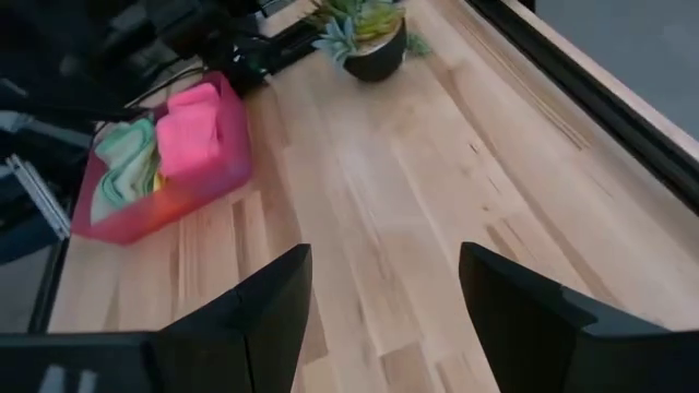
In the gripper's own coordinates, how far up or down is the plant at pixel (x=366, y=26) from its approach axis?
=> up: 10.0 cm
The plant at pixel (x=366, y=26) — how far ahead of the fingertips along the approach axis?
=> approx. 37.5 cm
